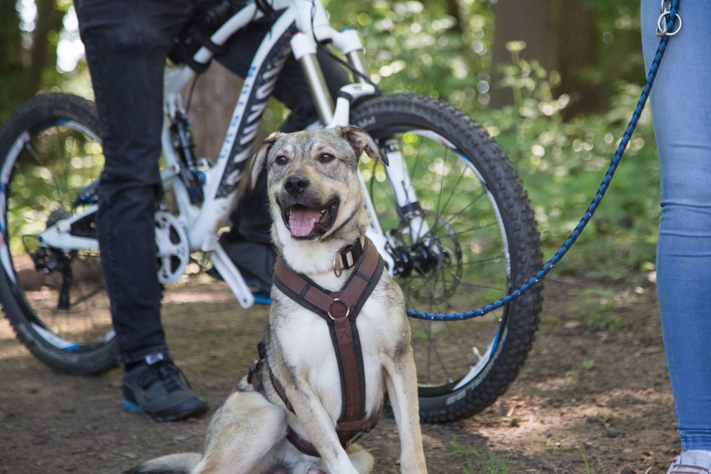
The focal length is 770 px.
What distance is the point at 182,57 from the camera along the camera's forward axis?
12.6ft

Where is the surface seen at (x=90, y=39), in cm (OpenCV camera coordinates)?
(-118, -88, 344)

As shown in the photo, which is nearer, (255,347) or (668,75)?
(668,75)

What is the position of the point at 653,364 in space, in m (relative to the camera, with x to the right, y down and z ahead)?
(1.48, 0.63, 3.81)

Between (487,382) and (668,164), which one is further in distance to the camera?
(487,382)

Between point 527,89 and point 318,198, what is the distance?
714 cm

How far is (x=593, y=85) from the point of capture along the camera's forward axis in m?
11.9

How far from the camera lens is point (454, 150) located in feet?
10.4

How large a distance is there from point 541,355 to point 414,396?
1.72 metres

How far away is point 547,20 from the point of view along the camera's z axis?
10.6 meters

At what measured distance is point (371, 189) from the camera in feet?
12.3

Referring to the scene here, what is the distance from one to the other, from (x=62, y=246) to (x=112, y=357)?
0.68 meters

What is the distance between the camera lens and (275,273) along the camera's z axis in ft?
8.89

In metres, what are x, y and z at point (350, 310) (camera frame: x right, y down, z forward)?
(-0.02, 0.24, 2.51)

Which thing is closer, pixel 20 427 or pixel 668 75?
pixel 668 75

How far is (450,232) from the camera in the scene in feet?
11.0

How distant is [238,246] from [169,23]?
3.59 ft

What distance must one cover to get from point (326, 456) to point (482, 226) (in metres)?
1.54

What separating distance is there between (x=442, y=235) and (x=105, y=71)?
167 centimetres

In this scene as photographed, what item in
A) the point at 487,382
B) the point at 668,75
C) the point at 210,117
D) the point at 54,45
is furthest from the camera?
the point at 54,45

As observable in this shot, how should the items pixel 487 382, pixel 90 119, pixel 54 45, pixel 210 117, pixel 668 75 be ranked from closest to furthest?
pixel 668 75, pixel 487 382, pixel 90 119, pixel 210 117, pixel 54 45

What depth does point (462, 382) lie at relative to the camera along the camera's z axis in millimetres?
3254

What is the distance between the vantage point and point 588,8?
11172 mm
